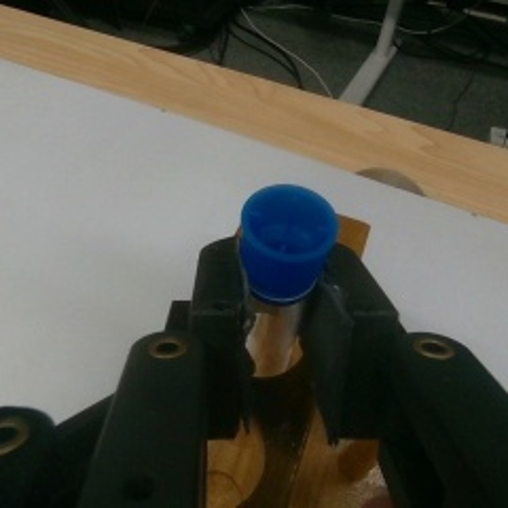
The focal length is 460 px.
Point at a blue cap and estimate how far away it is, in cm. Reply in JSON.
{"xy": [288, 219], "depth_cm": 6.9}
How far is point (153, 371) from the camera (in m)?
0.063
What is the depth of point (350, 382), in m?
0.073
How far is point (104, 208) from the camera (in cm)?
25.0
